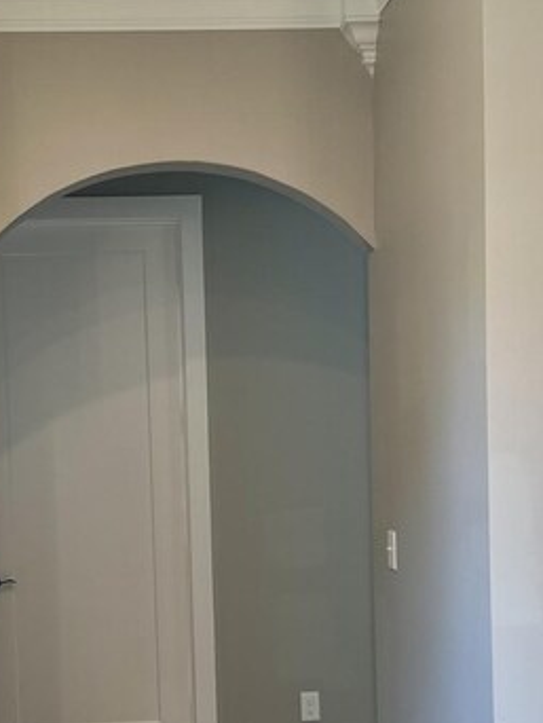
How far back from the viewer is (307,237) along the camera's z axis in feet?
16.5

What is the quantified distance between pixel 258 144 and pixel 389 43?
484mm

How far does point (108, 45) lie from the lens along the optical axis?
3.82 m

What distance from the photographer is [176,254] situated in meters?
4.94

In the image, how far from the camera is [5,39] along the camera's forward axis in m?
3.77

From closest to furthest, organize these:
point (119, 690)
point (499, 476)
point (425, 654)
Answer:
point (499, 476) → point (425, 654) → point (119, 690)

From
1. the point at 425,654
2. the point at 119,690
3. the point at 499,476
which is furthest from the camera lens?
the point at 119,690

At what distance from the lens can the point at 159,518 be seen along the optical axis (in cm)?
486

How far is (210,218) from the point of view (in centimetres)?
499

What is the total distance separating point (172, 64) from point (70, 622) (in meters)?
2.21

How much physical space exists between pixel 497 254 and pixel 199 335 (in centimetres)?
220

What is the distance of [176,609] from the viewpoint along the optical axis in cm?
484

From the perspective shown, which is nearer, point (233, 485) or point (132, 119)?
point (132, 119)

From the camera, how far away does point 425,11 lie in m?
3.34

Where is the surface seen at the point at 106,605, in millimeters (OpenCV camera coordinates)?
(-666, 986, 4796)

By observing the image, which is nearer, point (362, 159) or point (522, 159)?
point (522, 159)

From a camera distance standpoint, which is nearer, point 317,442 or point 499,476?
point 499,476

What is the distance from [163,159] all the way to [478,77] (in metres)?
1.21

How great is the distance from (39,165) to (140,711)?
2.27 metres

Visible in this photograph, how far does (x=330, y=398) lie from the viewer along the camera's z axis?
5007mm

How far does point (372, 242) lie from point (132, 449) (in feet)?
4.93

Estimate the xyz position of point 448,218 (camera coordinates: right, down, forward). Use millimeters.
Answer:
(437, -347, 3140)

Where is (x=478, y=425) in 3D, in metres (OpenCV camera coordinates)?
(0.48, 0.16, 2.89)
